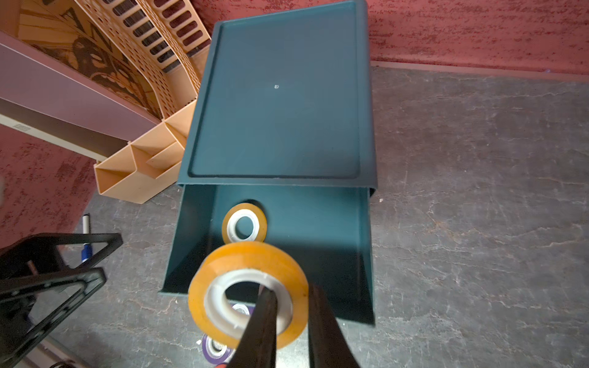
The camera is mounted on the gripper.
how far between the spot at pixel x=68, y=258 and the spot at pixel x=124, y=311
Use cm. Number only.
20.4
how far between the spot at pixel x=433, y=91 and the spot at pixel x=162, y=228
Use cm. Number only.
62.5
how far between the spot at pixel x=194, y=147 and the spot at pixel x=175, y=206
Use cm. Number only.
30.5
